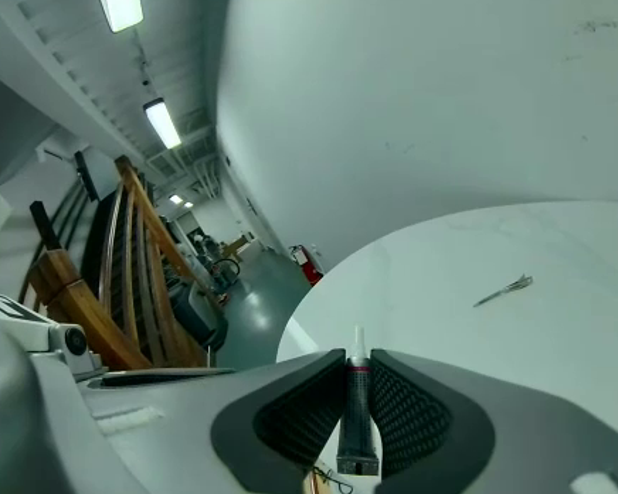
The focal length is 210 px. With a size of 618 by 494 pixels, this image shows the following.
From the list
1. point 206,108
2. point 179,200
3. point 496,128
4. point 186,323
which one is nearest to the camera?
point 496,128

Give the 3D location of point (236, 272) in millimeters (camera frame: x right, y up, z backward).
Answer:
(-1321, -451, -3904)

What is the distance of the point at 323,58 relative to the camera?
58.2 centimetres

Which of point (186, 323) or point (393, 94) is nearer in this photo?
point (393, 94)

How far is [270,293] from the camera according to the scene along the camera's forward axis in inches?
102.57

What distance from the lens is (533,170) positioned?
0.262 metres

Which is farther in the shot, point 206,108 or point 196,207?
point 196,207

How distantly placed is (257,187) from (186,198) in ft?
8.955

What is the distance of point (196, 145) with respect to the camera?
335.5 cm

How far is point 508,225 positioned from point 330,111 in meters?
0.688

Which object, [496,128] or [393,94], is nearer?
[496,128]

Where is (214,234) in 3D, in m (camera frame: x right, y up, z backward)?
(-1.993, 0.267, -4.540)

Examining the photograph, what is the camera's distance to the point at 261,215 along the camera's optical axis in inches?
123.59

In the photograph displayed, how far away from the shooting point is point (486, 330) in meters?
0.174

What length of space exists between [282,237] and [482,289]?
252.4 cm

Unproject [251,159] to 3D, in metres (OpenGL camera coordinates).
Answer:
(-0.561, 0.820, -1.987)

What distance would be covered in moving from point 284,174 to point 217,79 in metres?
1.223

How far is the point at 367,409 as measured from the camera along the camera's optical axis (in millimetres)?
88

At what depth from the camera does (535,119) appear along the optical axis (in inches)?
8.50

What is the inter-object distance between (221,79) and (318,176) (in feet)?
4.618

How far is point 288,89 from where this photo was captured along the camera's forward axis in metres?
0.860

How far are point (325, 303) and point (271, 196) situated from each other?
1824 mm

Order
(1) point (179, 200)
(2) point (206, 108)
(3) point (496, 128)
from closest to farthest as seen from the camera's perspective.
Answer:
(3) point (496, 128)
(2) point (206, 108)
(1) point (179, 200)
